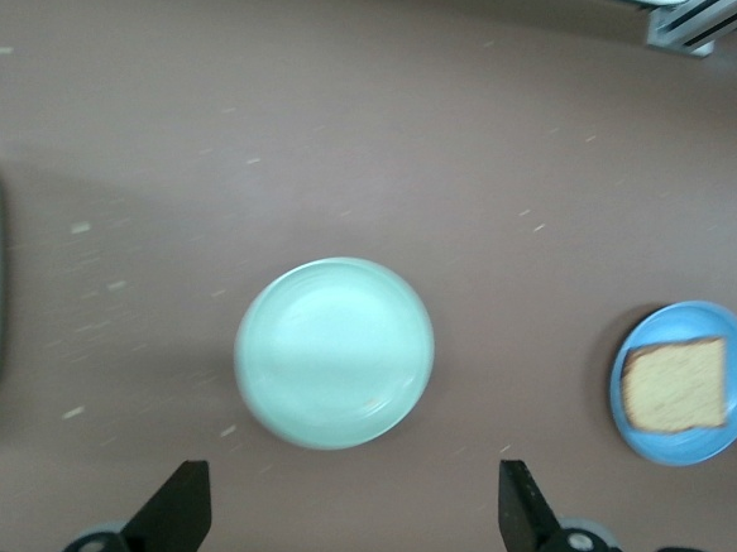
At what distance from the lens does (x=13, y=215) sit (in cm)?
48.6

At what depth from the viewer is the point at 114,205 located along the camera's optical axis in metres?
0.498

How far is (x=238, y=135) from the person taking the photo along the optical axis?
0.512 meters

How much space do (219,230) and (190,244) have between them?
0.032 meters

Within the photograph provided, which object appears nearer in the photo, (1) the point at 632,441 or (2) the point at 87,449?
(2) the point at 87,449

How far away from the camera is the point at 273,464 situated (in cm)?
52.7

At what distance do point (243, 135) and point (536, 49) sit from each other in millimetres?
343

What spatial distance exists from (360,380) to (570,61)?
43.7 centimetres

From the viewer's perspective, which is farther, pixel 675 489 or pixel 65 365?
pixel 675 489

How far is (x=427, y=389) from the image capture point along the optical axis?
548 millimetres

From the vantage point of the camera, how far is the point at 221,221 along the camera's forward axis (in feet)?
1.683

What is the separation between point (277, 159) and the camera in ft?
1.702

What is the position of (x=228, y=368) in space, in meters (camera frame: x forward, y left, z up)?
(0.518, 0.147, -0.097)

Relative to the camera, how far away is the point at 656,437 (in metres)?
0.575

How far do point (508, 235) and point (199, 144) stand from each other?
13.70 inches

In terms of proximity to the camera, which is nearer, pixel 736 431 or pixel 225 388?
pixel 225 388

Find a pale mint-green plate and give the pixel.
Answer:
(334, 353)

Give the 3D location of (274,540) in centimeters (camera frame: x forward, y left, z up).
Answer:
(53.0, 10.2, -28.9)
